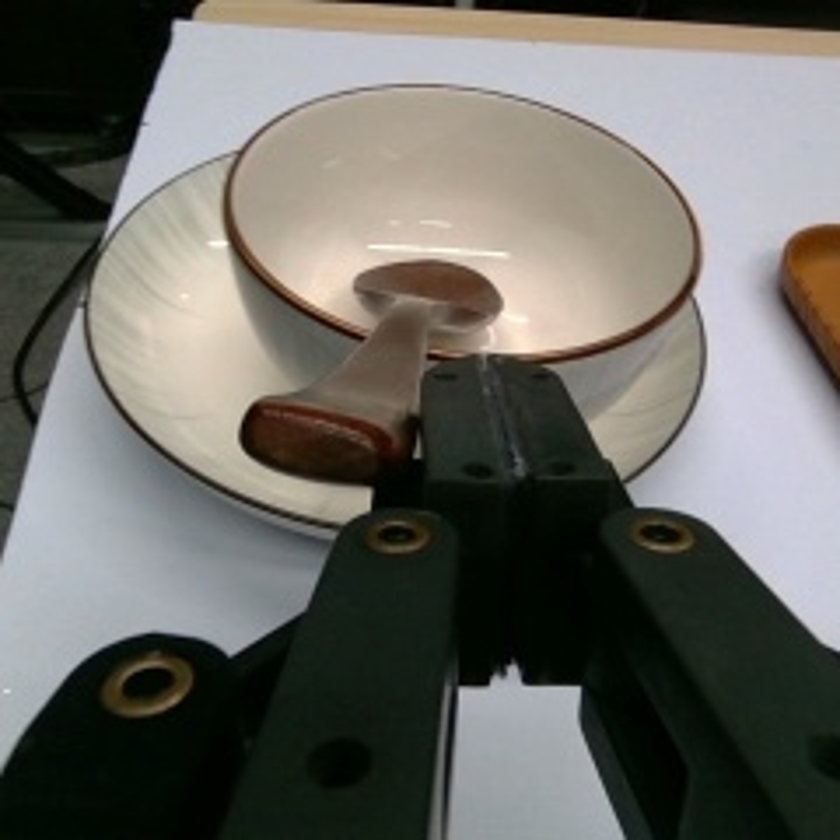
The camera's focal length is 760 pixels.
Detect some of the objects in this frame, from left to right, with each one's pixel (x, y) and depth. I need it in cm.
white plate: [173, 341]; 22.6 cm
brown wooden spoon: [355, 425]; 10.6 cm
white bowl: [589, 246]; 21.7 cm

